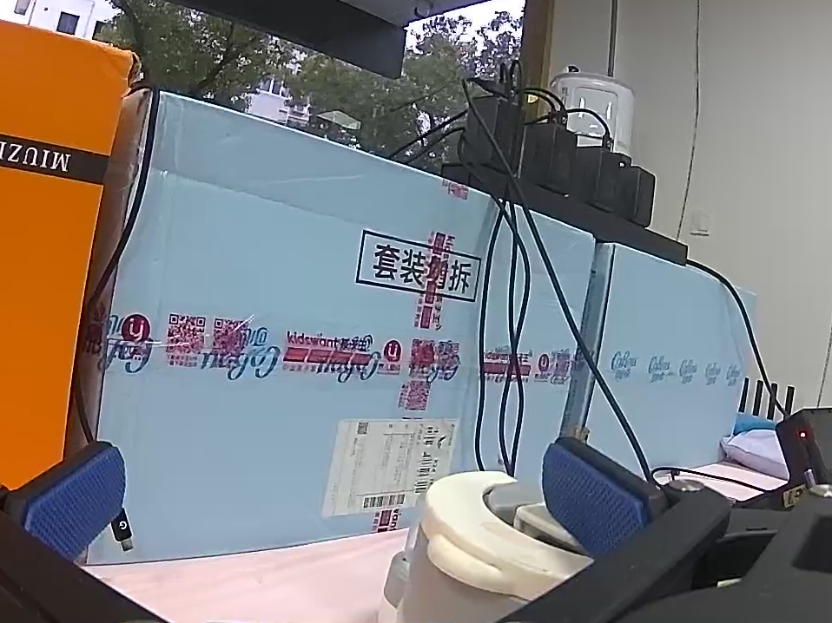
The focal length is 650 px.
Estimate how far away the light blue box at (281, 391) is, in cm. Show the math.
Actual size ≈ 28.6 cm
Endpoints: (269, 547), (303, 133)
Apparent size = √((303 − 269)² + (547 − 133)²) = 415 px
Depth = focal length × actual size ÷ apparent size = 650 × 28.6 ÷ 415 = 44.8 cm
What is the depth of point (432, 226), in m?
0.50
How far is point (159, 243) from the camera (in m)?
0.36
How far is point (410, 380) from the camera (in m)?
0.50
